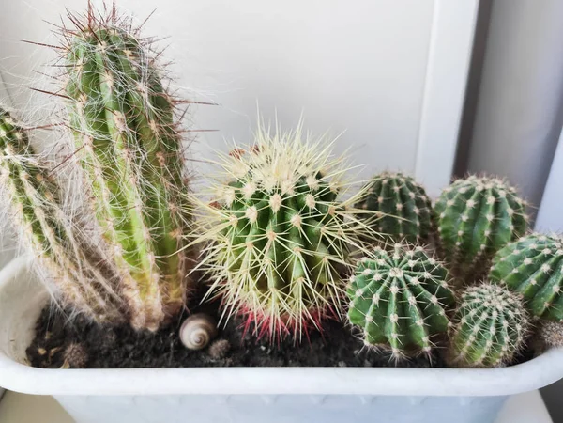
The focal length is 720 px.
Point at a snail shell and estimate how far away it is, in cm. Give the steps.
Pixel: (198, 331)
Opposite edges: (184, 344), (212, 318)
Apparent size = √((212 - 184)² + (344 - 318)²) = 38 px
Physical size ≈ 2.2 cm
Depth = focal length × physical size / apparent size = 720 × 2.2 / 38 = 41.7 cm
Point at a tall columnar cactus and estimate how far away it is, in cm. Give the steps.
Pixel: (129, 160)
Opposite edges: (90, 7), (163, 321)
Apparent size = √((163 - 90)² + (321 - 7)²) = 322 px
Physical size ≈ 16.1 cm
Depth = focal length × physical size / apparent size = 720 × 16.1 / 322 = 36.0 cm
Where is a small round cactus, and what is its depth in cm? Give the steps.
Pixel: (281, 234)
Opposite edges: (275, 339), (284, 133)
Apparent size = √((284 - 275)² + (339 - 133)²) = 206 px
Physical size ≈ 10.7 cm
Depth = focal length × physical size / apparent size = 720 × 10.7 / 206 = 37.4 cm
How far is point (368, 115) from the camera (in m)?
0.470
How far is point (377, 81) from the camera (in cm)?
45.7
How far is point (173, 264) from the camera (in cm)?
40.0
